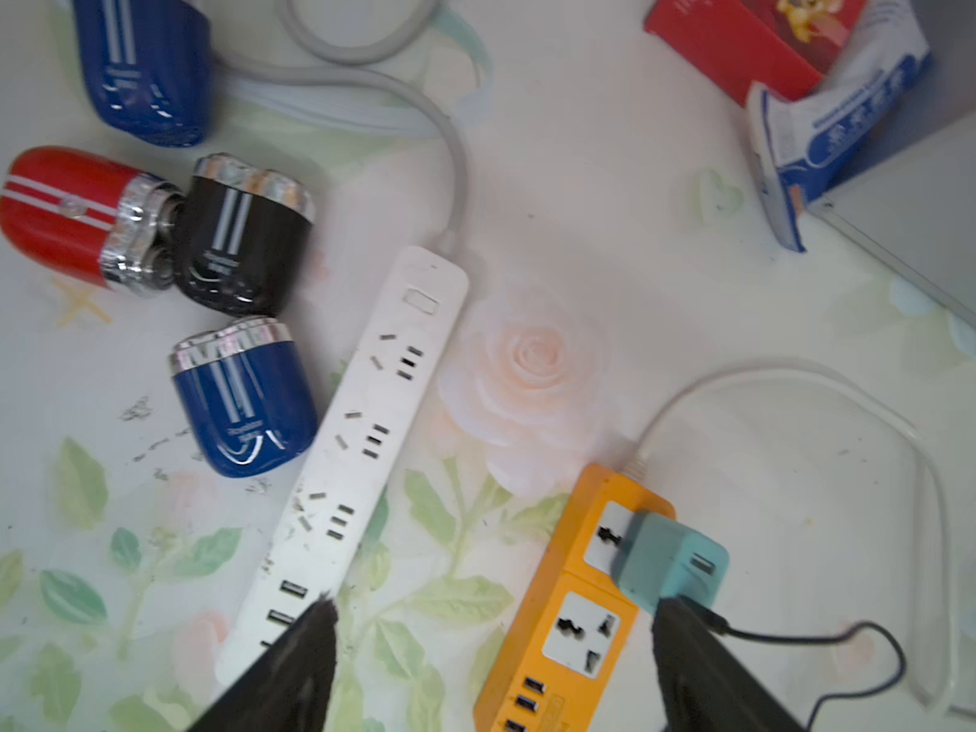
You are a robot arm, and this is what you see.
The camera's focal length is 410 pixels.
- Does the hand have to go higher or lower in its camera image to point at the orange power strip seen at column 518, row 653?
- down
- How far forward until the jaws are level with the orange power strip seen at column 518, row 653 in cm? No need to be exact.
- about 8 centimeters
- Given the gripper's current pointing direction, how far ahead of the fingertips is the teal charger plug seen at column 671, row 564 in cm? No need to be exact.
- about 7 centimeters
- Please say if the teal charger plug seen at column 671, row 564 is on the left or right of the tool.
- right
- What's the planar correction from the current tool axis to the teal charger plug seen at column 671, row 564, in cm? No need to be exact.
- right 8 centimeters; down 6 centimeters
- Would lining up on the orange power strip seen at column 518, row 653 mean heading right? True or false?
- true
